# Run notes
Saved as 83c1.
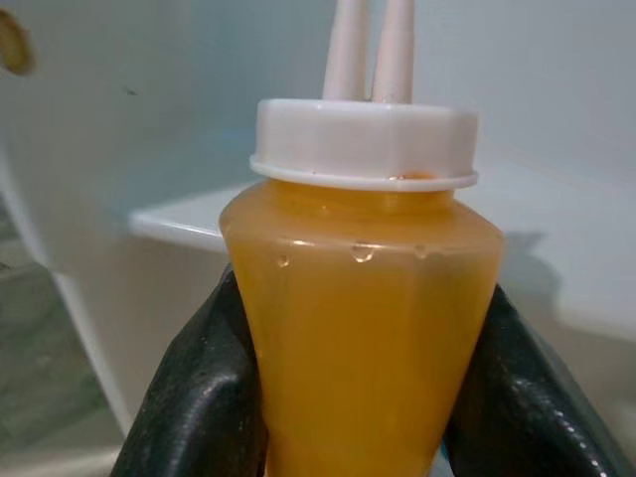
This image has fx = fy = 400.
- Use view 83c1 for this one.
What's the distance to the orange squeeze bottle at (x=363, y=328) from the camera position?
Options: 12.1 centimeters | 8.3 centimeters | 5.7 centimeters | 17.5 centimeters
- 5.7 centimeters
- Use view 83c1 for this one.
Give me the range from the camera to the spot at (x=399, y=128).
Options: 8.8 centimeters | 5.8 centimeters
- 5.8 centimeters
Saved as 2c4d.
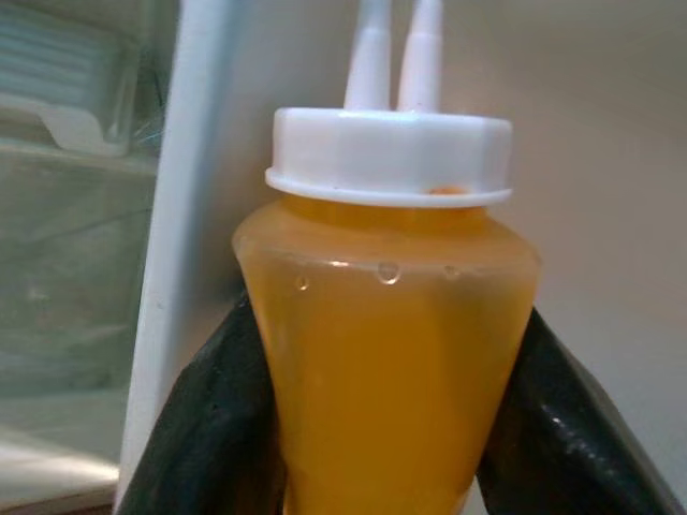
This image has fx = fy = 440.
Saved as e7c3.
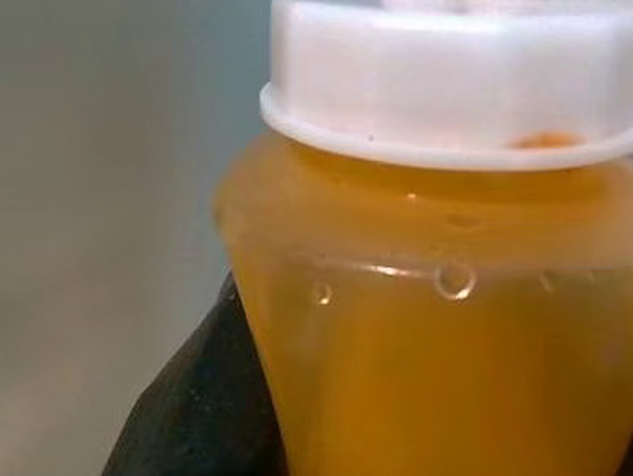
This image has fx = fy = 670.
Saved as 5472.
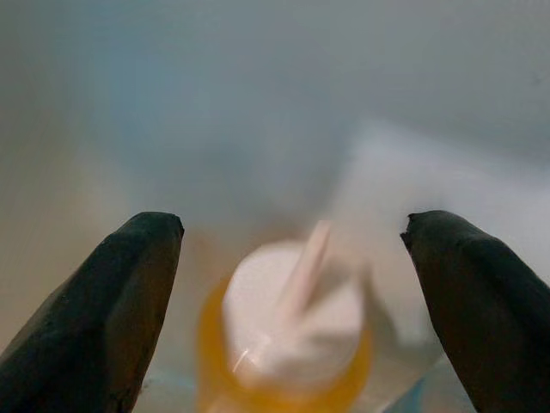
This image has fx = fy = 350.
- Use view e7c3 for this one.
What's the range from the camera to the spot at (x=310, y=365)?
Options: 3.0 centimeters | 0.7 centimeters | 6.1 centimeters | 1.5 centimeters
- 6.1 centimeters
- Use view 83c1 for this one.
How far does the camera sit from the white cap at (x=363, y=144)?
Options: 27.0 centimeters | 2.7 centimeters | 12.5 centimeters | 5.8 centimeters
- 5.8 centimeters
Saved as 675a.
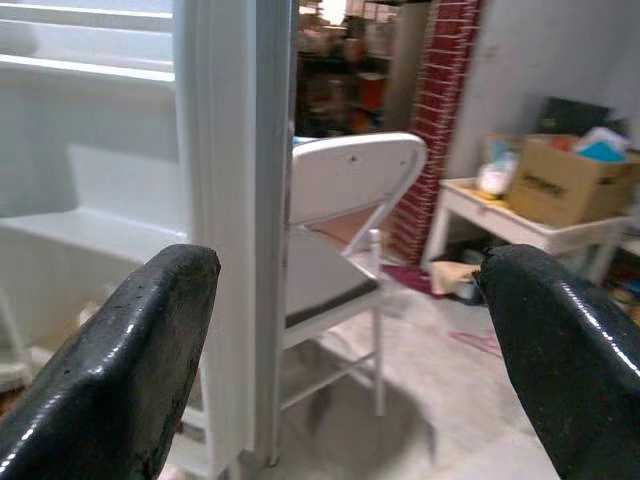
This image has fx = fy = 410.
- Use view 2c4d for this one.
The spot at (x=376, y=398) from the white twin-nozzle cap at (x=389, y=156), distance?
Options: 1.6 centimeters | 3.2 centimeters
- 3.2 centimeters
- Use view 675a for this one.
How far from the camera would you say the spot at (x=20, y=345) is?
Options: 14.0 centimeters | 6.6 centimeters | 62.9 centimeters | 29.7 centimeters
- 62.9 centimeters
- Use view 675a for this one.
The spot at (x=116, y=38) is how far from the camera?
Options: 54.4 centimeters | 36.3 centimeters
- 36.3 centimeters
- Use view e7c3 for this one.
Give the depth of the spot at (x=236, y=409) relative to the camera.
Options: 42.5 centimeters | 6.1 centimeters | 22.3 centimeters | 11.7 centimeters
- 6.1 centimeters
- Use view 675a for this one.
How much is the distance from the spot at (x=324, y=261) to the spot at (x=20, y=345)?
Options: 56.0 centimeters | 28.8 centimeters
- 56.0 centimeters
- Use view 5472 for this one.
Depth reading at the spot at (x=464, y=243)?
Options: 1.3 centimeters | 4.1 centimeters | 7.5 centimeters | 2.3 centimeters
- 7.5 centimeters
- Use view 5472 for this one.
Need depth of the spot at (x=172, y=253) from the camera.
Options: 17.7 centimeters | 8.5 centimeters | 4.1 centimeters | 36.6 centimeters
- 8.5 centimeters
